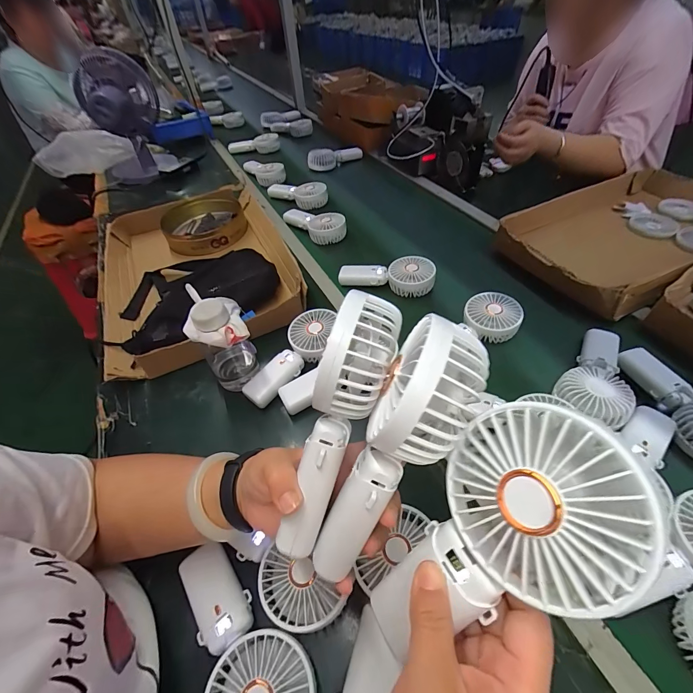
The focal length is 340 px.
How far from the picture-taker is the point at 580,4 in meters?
0.842

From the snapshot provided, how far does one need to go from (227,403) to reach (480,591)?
0.411m

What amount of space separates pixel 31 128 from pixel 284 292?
1362 millimetres

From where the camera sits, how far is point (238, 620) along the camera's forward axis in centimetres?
30.9

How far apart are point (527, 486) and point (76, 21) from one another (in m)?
2.898

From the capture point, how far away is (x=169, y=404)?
50.5 cm

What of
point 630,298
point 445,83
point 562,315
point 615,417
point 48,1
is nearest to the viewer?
point 615,417

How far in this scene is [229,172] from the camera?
103.9 cm

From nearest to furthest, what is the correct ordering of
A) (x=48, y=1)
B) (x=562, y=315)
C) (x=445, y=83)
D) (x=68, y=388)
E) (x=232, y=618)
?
(x=232, y=618)
(x=562, y=315)
(x=445, y=83)
(x=48, y=1)
(x=68, y=388)

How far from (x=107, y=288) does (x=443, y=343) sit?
734mm

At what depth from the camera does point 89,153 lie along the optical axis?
3.311 feet

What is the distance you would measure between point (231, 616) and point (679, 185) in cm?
118.0

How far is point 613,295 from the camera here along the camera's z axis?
548 mm

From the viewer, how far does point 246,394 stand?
48.5cm

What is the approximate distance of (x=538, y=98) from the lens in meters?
0.887

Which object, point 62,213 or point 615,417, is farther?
point 62,213

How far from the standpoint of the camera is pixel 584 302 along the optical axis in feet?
1.911

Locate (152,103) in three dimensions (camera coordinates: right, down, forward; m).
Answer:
(-0.594, -0.742, 1.042)

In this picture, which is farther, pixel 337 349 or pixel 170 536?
pixel 170 536

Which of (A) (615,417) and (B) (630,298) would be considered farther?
(B) (630,298)

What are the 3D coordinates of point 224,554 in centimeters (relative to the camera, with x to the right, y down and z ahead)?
(-12.8, 21.9, 35.8)

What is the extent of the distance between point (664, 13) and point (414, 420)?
1087 mm

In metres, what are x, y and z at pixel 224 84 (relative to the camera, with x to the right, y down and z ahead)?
(-0.559, -1.199, 1.561)
